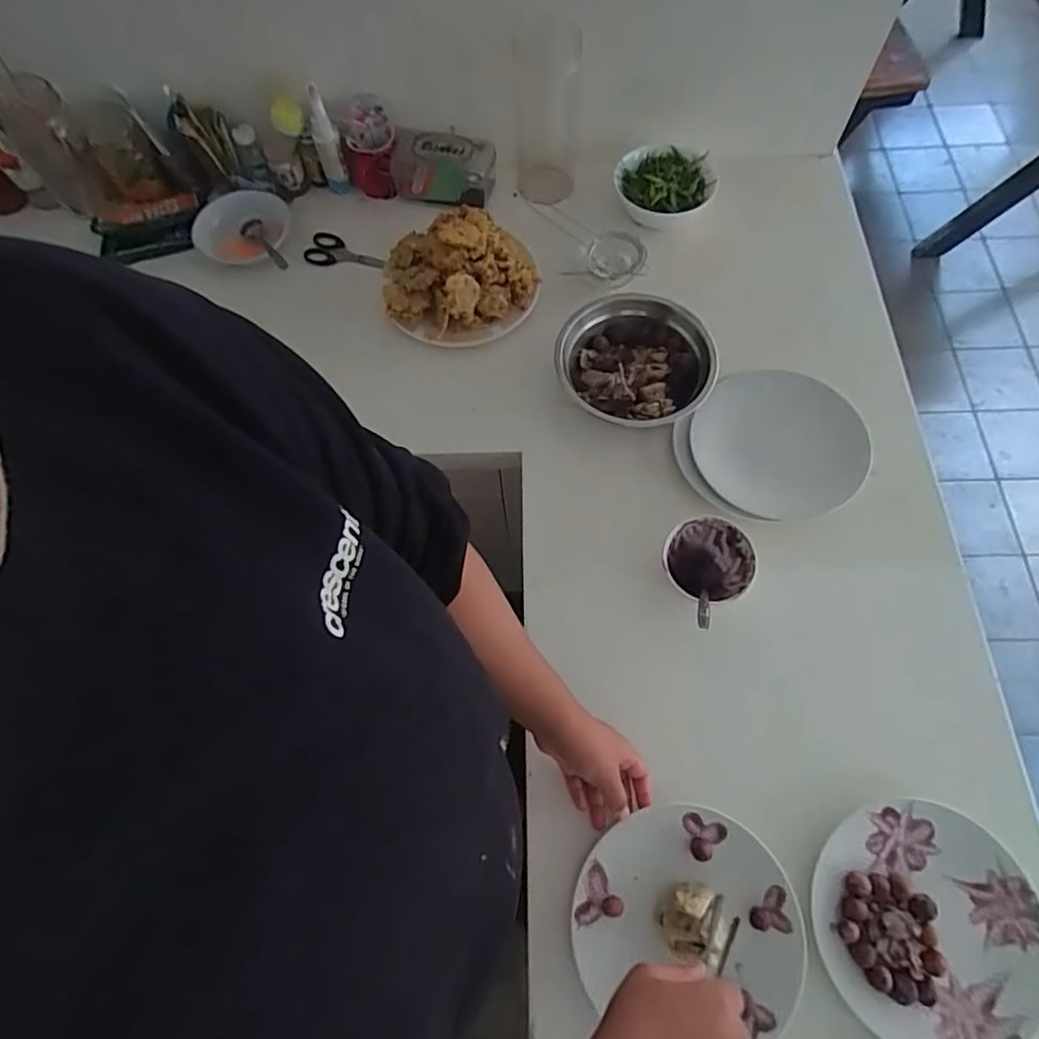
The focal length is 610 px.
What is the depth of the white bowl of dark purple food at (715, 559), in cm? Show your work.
Edges: (662, 558), (756, 558)
Actual size: about 10.4 cm
Size in the image = 756 - 662 = 94 px
Depth = focal length * actual size / size in the image = 610 * 10.4 / 94 = 67.5 cm
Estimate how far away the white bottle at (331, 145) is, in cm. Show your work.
Edges: (309, 84), (341, 193)
Actual size: about 17.0 cm
Size in the image = sqrt((341 - 309)^2 + (193 - 84)^2) = 114 px
Depth = focal length * actual size / size in the image = 610 * 17.0 / 114 = 91.0 cm
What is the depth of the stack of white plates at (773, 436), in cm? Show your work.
Edges: (674, 445), (871, 445)
Actual size: about 23.9 cm
Size in the image = 871 - 674 = 197 px
Depth = focal length * actual size / size in the image = 610 * 23.9 / 197 = 74.0 cm
